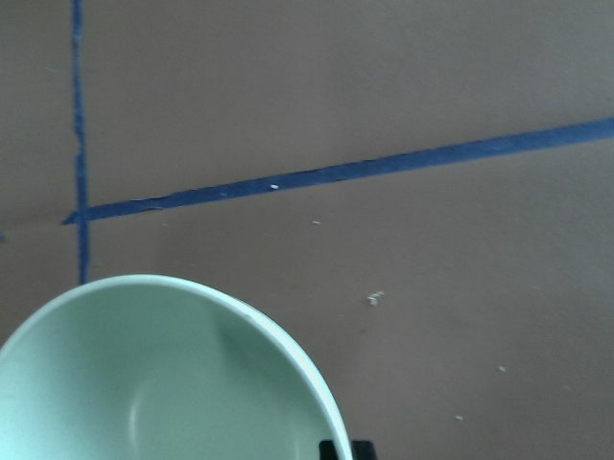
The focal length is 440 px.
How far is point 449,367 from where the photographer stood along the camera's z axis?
23.7cm

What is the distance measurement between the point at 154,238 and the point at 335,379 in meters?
0.149

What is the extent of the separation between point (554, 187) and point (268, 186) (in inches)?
6.29

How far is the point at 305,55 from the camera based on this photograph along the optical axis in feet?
0.910

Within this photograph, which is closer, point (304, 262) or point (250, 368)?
point (250, 368)

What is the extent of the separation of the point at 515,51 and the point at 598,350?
0.162 metres

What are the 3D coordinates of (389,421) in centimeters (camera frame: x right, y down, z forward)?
(4.4, 10.5, 24.1)

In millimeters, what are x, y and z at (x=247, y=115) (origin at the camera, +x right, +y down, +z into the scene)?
(-39, -73, 285)

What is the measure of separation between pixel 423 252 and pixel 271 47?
16.1 cm

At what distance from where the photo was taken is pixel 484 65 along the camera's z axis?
246 mm

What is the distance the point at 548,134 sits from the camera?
233 mm

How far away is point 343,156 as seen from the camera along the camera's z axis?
0.265 m

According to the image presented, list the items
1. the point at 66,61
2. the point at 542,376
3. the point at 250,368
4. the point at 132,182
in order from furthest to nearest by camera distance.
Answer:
the point at 66,61 > the point at 132,182 > the point at 542,376 > the point at 250,368

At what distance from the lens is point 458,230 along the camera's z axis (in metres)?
0.242

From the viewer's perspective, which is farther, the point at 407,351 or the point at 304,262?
the point at 304,262

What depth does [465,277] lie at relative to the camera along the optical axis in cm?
23.9

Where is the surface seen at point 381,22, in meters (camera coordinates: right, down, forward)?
(0.044, -0.123, 0.265)

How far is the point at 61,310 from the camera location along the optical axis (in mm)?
177

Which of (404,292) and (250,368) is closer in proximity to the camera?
(250,368)

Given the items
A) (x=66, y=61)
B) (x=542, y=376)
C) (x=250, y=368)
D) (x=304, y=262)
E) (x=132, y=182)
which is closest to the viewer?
(x=250, y=368)

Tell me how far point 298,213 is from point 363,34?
115 mm

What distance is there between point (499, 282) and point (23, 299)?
1.064 ft

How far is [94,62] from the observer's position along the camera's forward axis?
0.326 m
